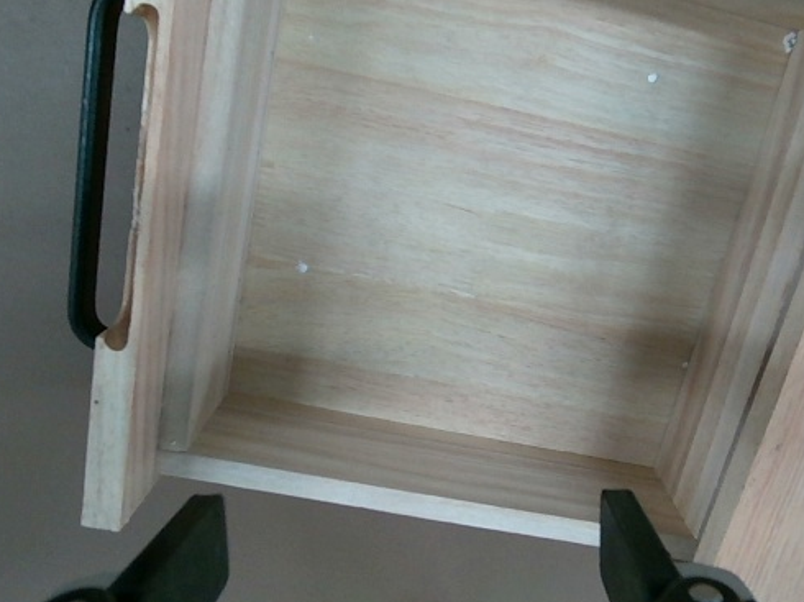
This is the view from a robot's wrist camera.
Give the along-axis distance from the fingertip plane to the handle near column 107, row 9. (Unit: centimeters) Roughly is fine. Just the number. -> 12
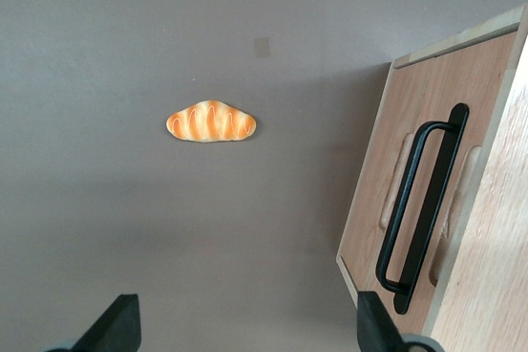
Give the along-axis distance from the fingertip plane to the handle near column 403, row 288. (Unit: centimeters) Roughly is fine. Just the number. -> 18
